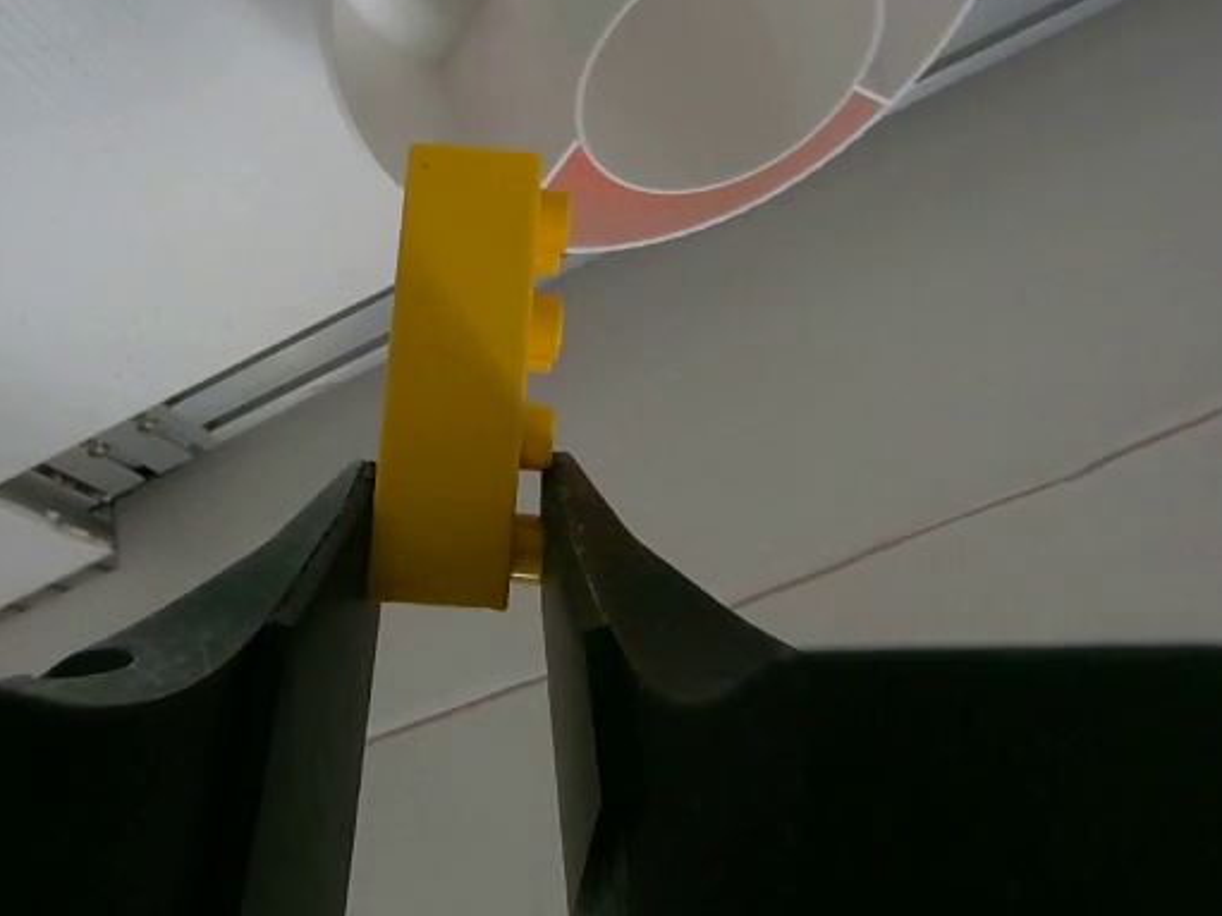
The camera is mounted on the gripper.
Operator: Check whether the width of the yellow brick at (462,381) is under 0.04 metres.
Robot: Yes
Operator: The yellow brick at (462,381) length?
Robot: It measures roughly 0.063 metres.
Operator: How far away does the yellow brick at (462,381) sit from the point where this was shot?
Robot: It's about 0.129 metres away.
